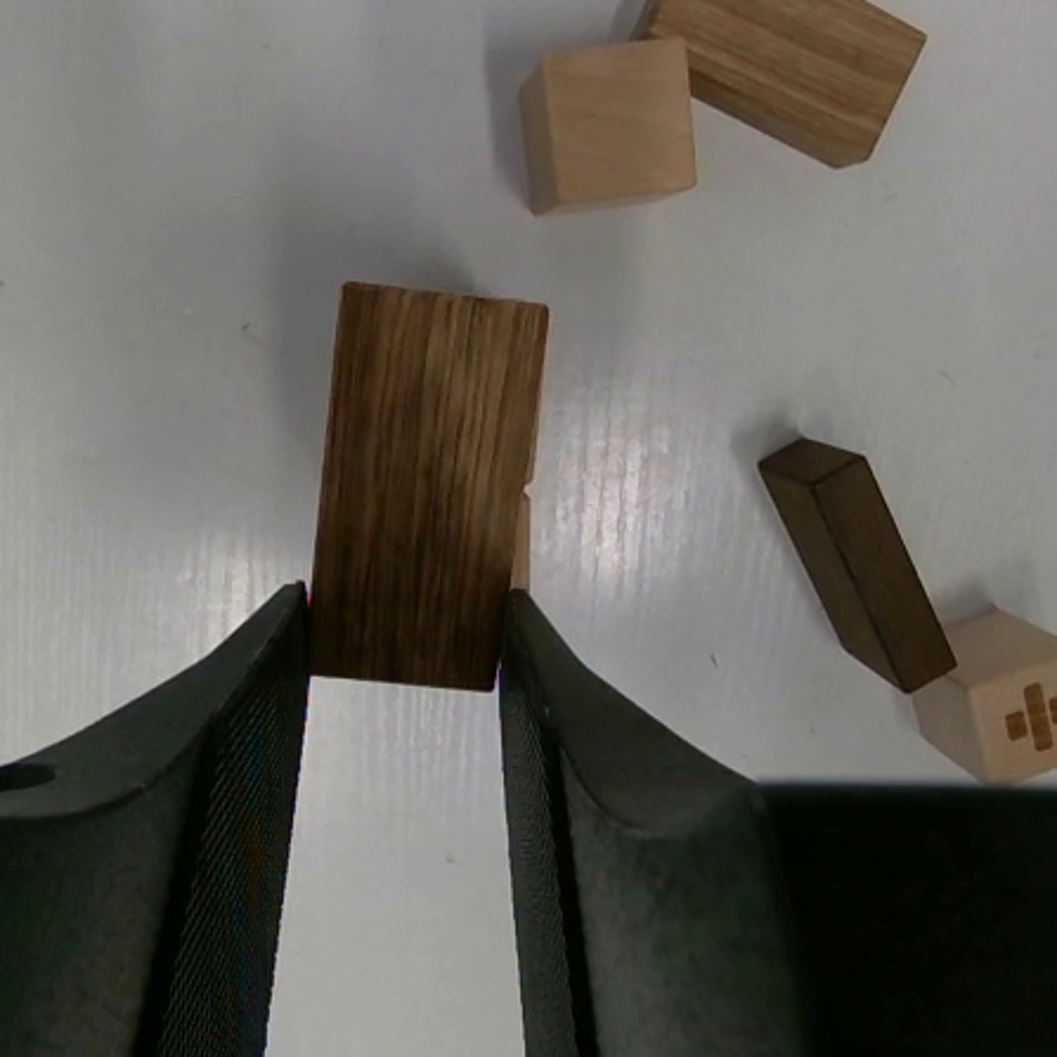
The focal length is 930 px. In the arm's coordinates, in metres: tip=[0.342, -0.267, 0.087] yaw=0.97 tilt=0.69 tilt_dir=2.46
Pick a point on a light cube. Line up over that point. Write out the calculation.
Light cube: pixel (608, 124)
Spot straight below the gripper: (404, 605)
Offset right in the image ≈ 0.042 m
Offset up in the image ≈ 0.085 m
Image right, in the arm's axes = (cos(yaw), sin(yaw)) = (cos(0.97), sin(0.97)) = (0.565, 0.825)
Image up, in the arm's axes = (-sin(yaw), cos(yaw)) = (-0.825, 0.565)
Move = offset right × image right + offset up × image up = 0.042 × (0.565, 0.825) + 0.085 × (-0.825, 0.565) = (-0.046, 0.083) m
New position = tip + move = (0.342, -0.267) + (-0.046, 0.083) = (0.296, -0.184) m
Distance to move = √((-0.046)² + 0.083²) = 0.095 m
Lined up to begin with (within 0.02 m)? 0.095 ≥ 0.02, so no
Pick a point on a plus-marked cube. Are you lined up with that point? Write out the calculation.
Plus-marked cube: pixel (1008, 712)
Spot straight below the gripper: (404, 605)
Offset right in the image ≈ 0.147 m
Offset up in the image ≈ -0.047 m
Image right, in the arm's axes = (cos(yaw), sin(yaw)) = (cos(0.97), sin(0.97)) = (0.565, 0.825)
Image up, in the arm's axes = (-sin(yaw), cos(yaw)) = (-0.825, 0.565)
Move = offset right × image right + offset up × image up = 0.147 × (0.565, 0.825) + (-0.047) × (-0.825, 0.565) = (0.122, 0.095) m
New position = tip + move = (0.342, -0.267) + (0.122, 0.095) = (0.464, -0.172) m
Distance to move = √(0.122² + 0.095²) = 0.155 m
Lined up (within 0.02 m)? 0.155 ≥ 0.02, so no
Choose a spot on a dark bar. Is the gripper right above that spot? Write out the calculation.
Dark bar: pixel (854, 561)
Spot straight below the gripper: (404, 605)
Offset right in the image ≈ 0.105 m
Offset up in the image ≈ -0.008 m (measured parallel to the ground, though from here the point appears above the landing spot)
Image right, in the arm's axes = (cos(yaw), sin(yaw)) = (cos(0.97), sin(0.97)) = (0.565, 0.825)
Image up, in the arm's axes = (-sin(yaw), cos(yaw)) = (-0.825, 0.565)
Move = offset right × image right + offset up × image up = 0.105 × (0.565, 0.825) + (-0.008) × (-0.825, 0.565) = (0.066, 0.082) m
New position = tip + move = (0.342, -0.267) + (0.066, 0.082) = (0.408, -0.185) m
Distance to move = √(0.066² + 0.082²) = 0.105 m
Lined up (within 0.02 m)? 0.105 ≥ 0.02, so no
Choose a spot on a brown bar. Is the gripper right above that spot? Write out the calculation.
Brown bar: pixel (781, 39)
Spot straight below the gripper: (404, 605)
Offset right in the image ≈ 0.084 m
Offset up in the image ≈ 0.106 m
Image right, in the arm's axes = (cos(yaw), sin(yaw)) = (cos(0.97), sin(0.97)) = (0.565, 0.825)
Image up, in the arm's axes = (-sin(yaw), cos(yaw)) = (-0.825, 0.565)
Move = offset right × image right + offset up × image up = 0.084 × (0.565, 0.825) + 0.106 × (-0.825, 0.565) = (-0.040, 0.129) m
New position = tip + move = (0.342, -0.267) + (-0.040, 0.129) = (0.302, -0.138) m
Distance to move = √((-0.040)² + 0.129²) = 0.135 m
Lined up (within 0.02 m)? 0.135 ≥ 0.02, so no
